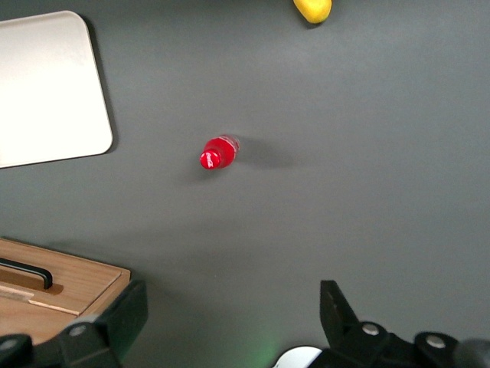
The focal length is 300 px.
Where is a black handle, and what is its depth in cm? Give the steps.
Position in the image: (44, 274)
Edge pixels: (9, 260), (52, 282)
Span in pixels = sqrt((52 - 9)**2 + (282 - 260)**2) = 48 px
Actual span ~ 8.9 cm
Distance = focal length * actual span / span in pixels = 300 * 8.9 / 48 = 55.6 cm
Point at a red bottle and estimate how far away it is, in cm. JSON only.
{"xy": [218, 155], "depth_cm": 42.4}
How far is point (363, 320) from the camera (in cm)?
67.0
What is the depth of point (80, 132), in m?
0.604
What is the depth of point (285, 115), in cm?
57.9
